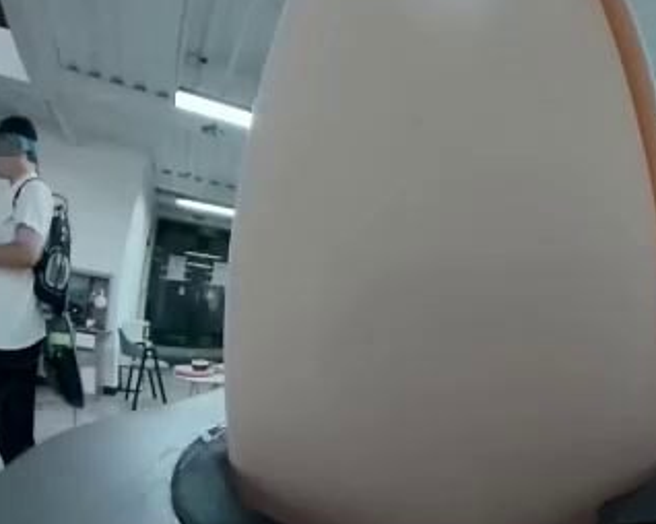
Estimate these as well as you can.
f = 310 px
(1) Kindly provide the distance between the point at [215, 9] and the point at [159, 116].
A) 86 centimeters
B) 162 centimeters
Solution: B) 162 centimeters
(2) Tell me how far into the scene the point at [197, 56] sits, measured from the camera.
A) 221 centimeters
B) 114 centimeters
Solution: A) 221 centimeters
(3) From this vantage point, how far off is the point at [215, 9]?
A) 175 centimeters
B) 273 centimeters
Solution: A) 175 centimeters
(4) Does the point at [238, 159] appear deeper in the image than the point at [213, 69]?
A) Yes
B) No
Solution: A) Yes
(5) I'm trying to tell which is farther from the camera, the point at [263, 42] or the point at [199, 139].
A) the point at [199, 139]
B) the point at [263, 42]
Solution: A) the point at [199, 139]
